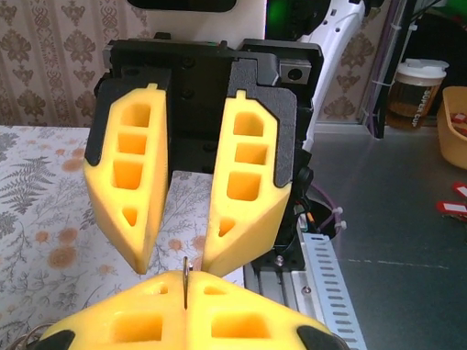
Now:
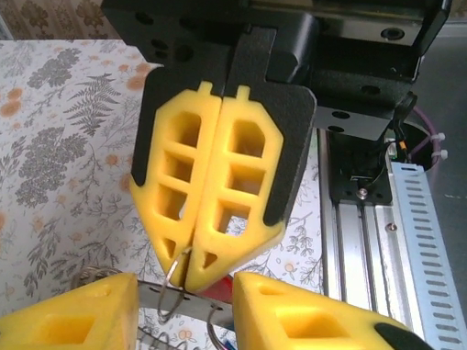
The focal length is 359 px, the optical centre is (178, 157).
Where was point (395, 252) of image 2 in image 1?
[312, 313]
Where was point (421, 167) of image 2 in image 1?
[327, 237]
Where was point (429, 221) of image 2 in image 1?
[338, 283]
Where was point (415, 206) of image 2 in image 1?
[324, 270]
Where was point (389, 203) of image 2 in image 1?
[303, 268]
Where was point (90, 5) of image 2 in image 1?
[32, 96]
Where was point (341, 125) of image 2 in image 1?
moved
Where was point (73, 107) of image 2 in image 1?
[6, 187]
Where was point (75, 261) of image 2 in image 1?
out of view
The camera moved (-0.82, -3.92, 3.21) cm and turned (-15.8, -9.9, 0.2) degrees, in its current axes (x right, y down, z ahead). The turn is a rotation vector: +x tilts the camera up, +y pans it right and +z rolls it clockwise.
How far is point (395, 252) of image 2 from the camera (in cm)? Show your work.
Same point in image 1: (312, 313)
Lens distortion: small
Corrected for the turn = (312, 313) rotated by (15.8, 9.9, -0.2) degrees = (375, 212)
Disparity in y = 212 - 252 = -40 px
Pixels from centre = 212 - 157 = 55 px
Depth = (focal length * move down - pixels from centre * move ahead) / disparity = (359 * (-3.92) - 55 * 3.21) / (-40) = (-1407.28 - 176.55) / (-40) = -1583.83 / (-40) = 39.6 cm
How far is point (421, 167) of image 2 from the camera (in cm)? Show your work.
Same point in image 1: (327, 237)
Lens distortion: small
Corrected for the turn = (327, 237) rotated by (15.8, 9.9, -0.2) degrees = (402, 138)
Disparity in y = 138 - 167 = -29 px
Pixels from centre = 138 - 157 = -19 px
Depth = (focal length * move down - pixels from centre * move ahead) / disparity = (359 * (-3.92) - (-19) * 3.21) / (-29) = (-1407.28 - (-60.99)) / (-29) = -1346.29 / (-29) = 46.4 cm
